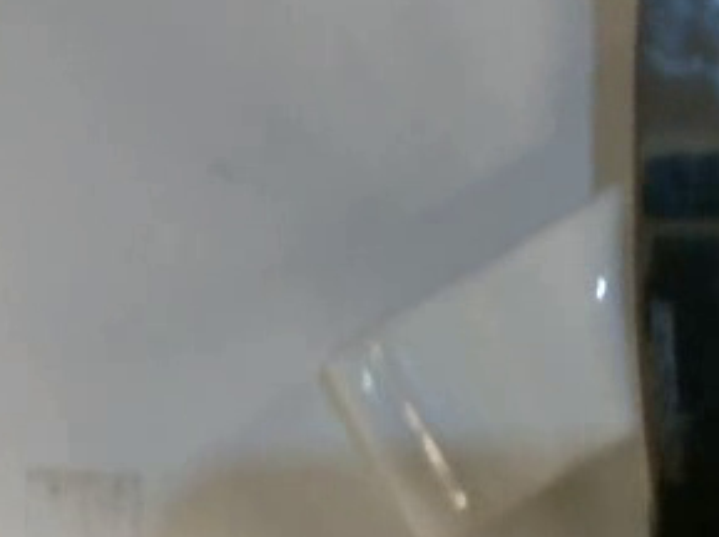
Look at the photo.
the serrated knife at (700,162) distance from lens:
168 millimetres
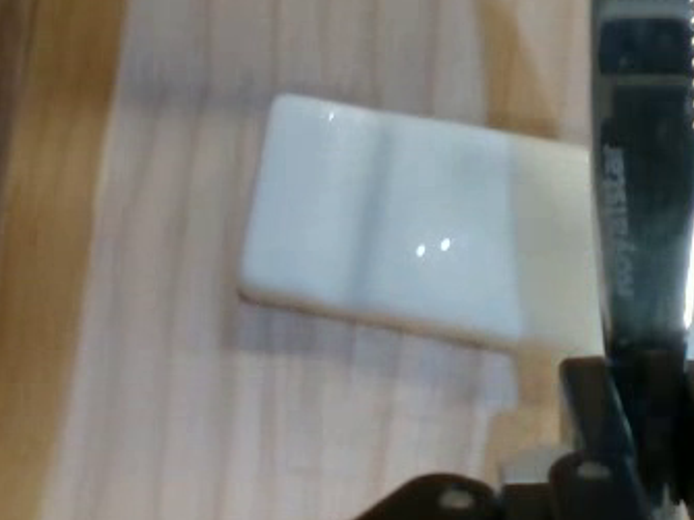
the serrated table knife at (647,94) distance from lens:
161 millimetres
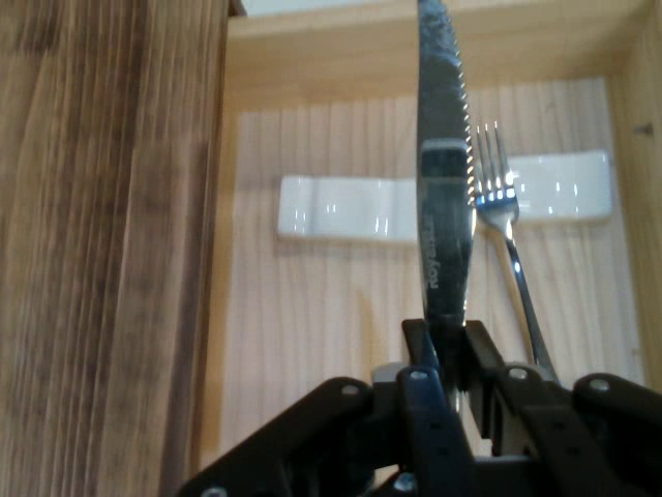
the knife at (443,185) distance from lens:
162 millimetres
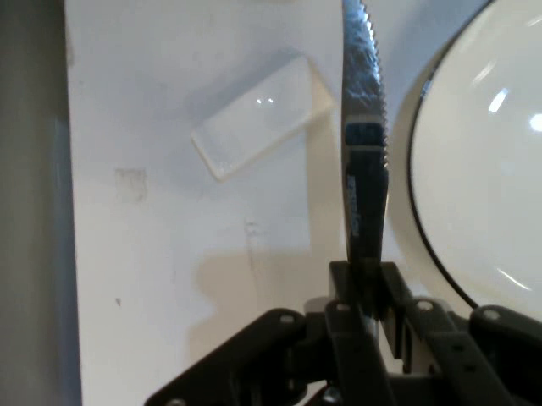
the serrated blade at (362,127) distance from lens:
162 millimetres
